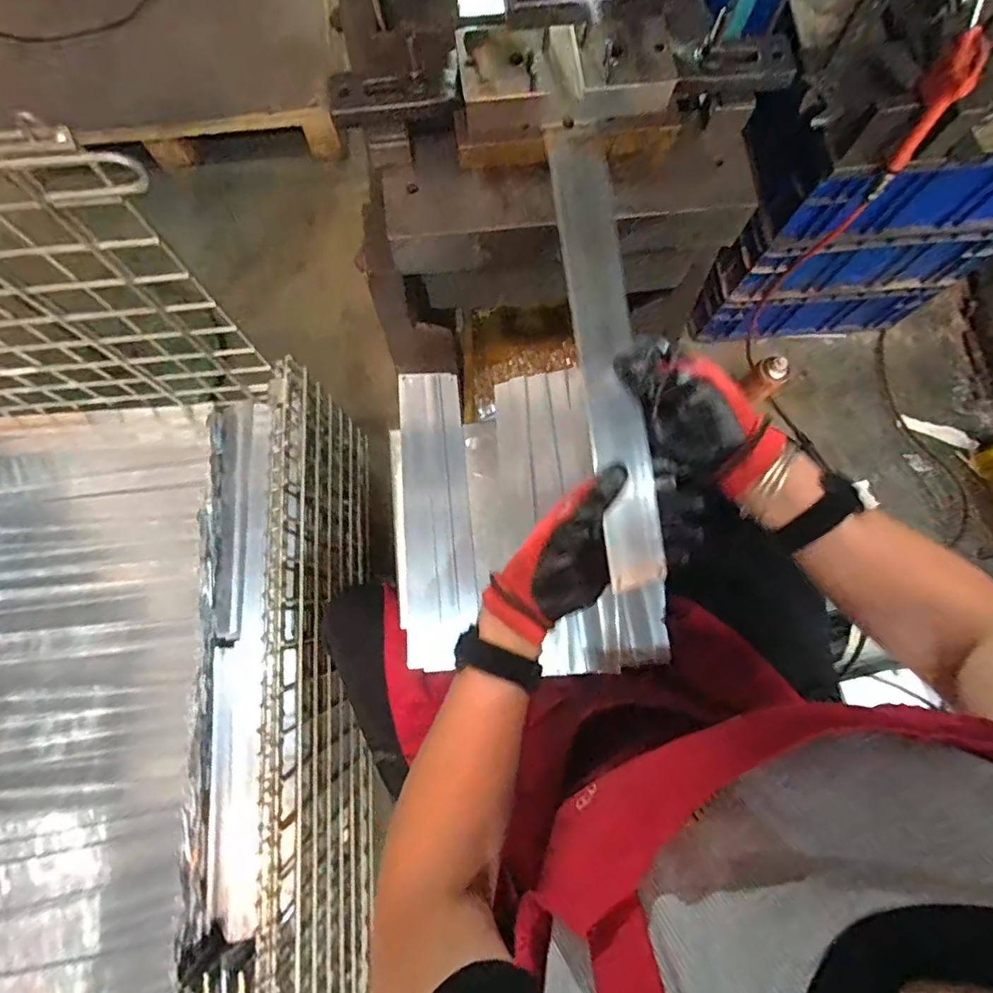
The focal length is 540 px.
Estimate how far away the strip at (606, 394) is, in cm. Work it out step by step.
Edge pixels: (574, 132), (638, 589)
Real size ≈ 33.9 cm
Size in pixels = √((638 − 574)² + (589 − 132)²) = 461 px
Distance from the camera = focal length × real size / size in pixels = 540 × 33.9 / 461 = 39.7 cm
